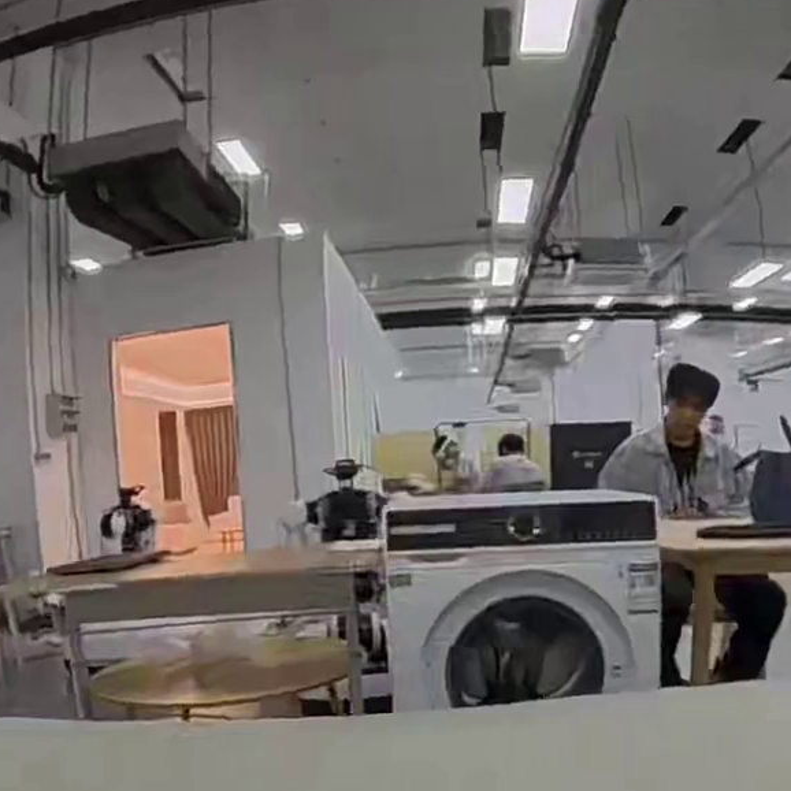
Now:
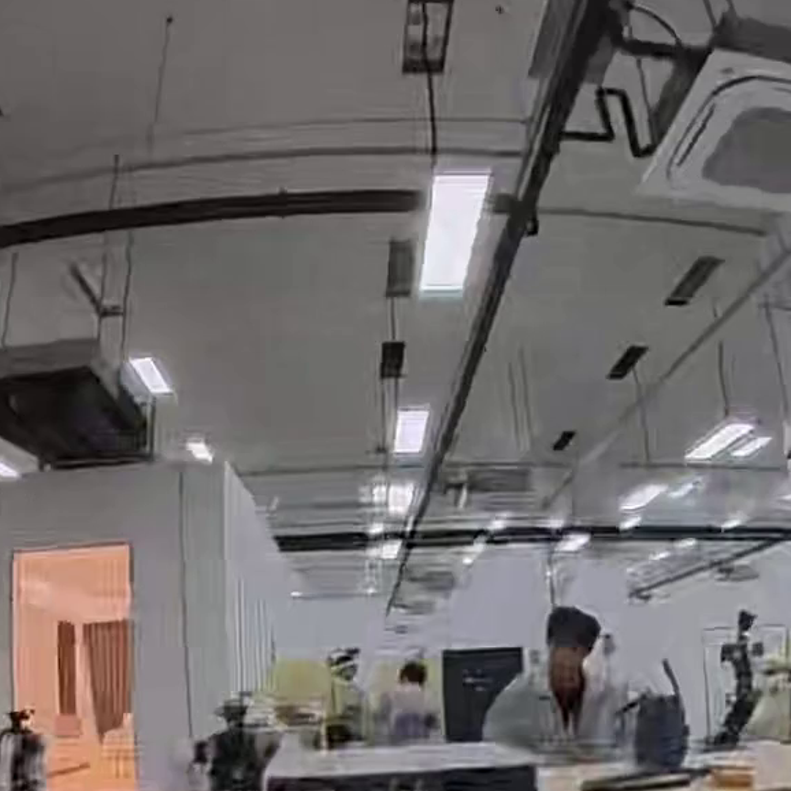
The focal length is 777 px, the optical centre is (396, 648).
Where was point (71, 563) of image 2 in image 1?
[170, 347]
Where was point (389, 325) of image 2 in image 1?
[488, 94]
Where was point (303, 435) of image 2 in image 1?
[401, 210]
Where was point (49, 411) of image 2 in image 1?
[139, 197]
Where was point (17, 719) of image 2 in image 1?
[125, 496]
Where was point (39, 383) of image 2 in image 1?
[125, 170]
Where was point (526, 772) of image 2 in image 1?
[645, 509]
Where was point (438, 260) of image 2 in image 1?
[538, 22]
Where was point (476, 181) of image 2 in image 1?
out of view
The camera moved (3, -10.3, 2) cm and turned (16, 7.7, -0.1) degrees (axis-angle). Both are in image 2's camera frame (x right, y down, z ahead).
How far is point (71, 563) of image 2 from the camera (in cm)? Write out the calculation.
In image 1: (170, 347)
Lens distortion: too large to triangulate
Estimated depth ≈ 658.1 cm
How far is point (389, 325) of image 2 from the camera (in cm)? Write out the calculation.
In image 1: (488, 94)
Lens distortion: too large to triangulate
Estimated depth ≈ 837.5 cm
